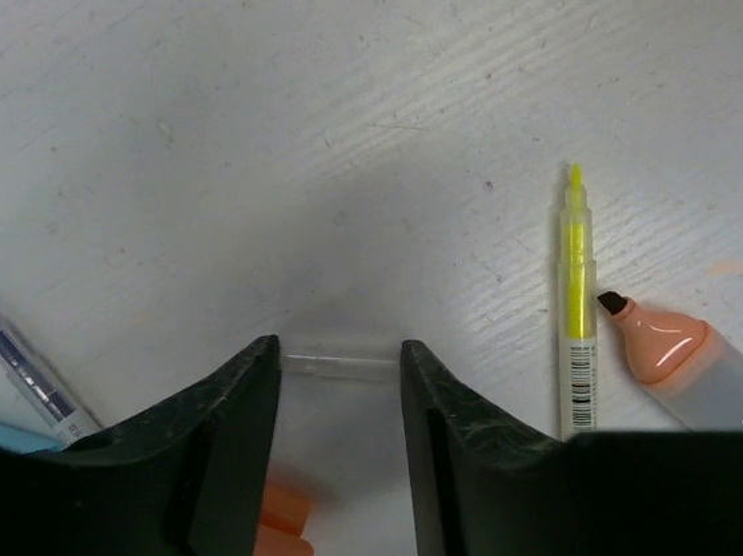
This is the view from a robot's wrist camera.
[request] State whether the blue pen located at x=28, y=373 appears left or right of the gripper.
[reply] left
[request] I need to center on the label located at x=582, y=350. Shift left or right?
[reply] right
